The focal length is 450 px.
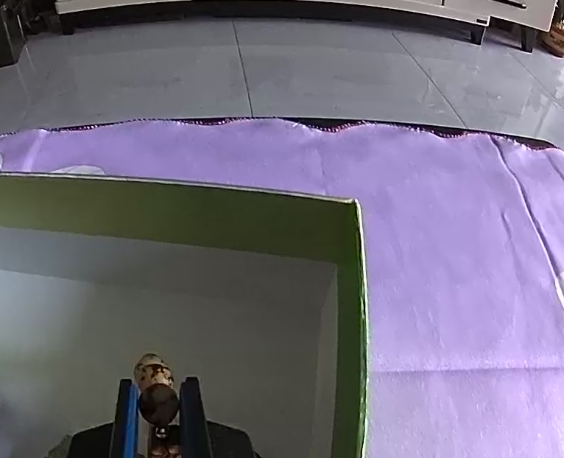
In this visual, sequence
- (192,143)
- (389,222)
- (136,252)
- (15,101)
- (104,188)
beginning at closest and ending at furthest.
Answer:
(104,188) → (136,252) → (389,222) → (192,143) → (15,101)

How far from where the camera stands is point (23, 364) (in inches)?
6.98

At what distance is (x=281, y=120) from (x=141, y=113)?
873 mm

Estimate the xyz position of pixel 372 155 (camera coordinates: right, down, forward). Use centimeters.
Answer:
(6.5, -5.1, 31.3)

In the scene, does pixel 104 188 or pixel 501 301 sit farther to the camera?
pixel 501 301

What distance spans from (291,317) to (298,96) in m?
1.070

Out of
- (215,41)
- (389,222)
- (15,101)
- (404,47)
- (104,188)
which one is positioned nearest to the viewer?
(104,188)

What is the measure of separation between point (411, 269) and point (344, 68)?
122.3cm

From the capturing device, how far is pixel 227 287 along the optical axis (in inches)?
8.08

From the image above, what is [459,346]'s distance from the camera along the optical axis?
8.51 inches

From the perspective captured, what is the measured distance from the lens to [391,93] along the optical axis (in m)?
1.280

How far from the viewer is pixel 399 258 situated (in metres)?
0.251

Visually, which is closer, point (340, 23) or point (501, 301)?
point (501, 301)

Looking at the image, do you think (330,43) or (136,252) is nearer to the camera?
(136,252)

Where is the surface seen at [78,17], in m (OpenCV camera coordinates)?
(-0.690, -0.804, 1.418)

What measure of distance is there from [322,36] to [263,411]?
1.529 metres

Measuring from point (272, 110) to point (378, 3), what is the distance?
2.571ft

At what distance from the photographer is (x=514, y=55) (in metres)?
1.710

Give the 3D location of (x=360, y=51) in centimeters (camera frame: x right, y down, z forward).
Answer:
(29.1, -59.4, 144.9)

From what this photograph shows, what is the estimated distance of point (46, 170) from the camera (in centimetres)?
27.2

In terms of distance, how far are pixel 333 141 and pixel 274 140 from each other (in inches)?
1.69

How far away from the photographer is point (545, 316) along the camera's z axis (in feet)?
0.770

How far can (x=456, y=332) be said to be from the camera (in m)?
0.222
